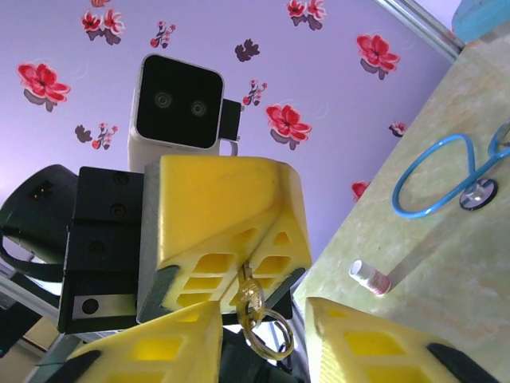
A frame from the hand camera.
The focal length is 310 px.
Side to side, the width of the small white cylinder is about 2.8 cm.
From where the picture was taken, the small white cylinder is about 41.7 cm away.
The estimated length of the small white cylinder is 5.8 cm.
